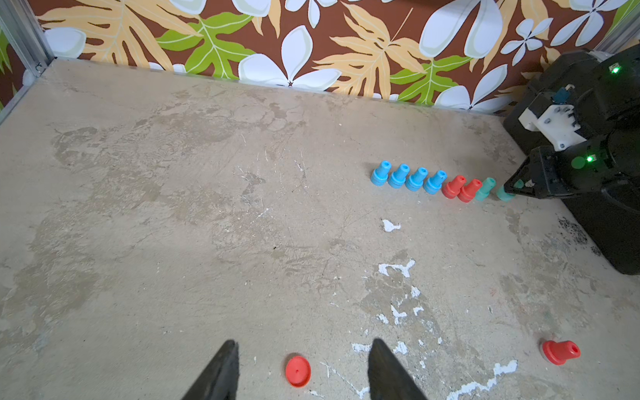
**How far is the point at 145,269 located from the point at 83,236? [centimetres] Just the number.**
8.3

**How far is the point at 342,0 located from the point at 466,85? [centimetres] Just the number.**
39.0

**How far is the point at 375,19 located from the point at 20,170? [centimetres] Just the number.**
61.7

